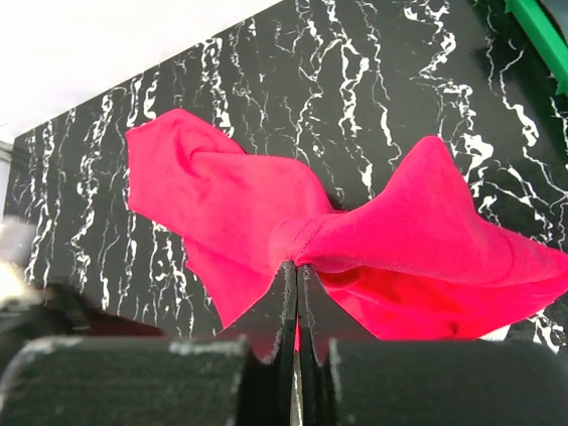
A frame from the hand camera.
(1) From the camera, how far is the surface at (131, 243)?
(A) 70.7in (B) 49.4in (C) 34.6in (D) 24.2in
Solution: D
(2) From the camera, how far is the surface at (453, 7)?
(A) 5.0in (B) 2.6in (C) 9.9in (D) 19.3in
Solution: D
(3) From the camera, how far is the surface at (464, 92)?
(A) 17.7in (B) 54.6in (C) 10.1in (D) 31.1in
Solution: A
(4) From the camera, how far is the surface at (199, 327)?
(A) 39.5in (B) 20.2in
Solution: B
